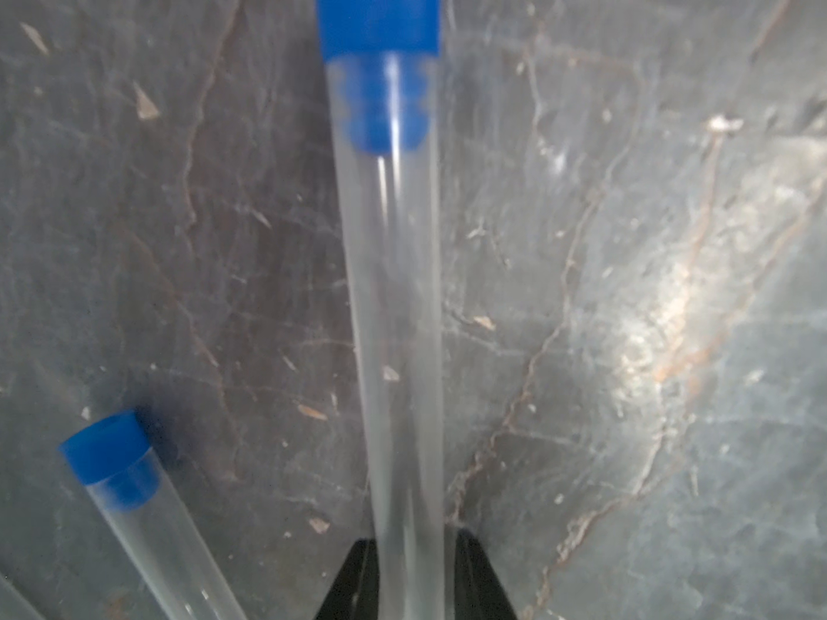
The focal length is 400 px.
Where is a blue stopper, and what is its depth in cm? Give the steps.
Position in the image: (103, 451)
Opposite edges: (93, 424), (136, 507)
Size in the image = √((136 − 93)² + (507 − 424)²) = 93 px
Real size ≈ 2.2 cm
Distance from the camera = focal length × real size / size in the image = 400 × 2.2 / 93 = 9.5 cm
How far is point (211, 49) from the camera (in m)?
0.070
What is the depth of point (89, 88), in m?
0.077
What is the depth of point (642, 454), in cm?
7.9
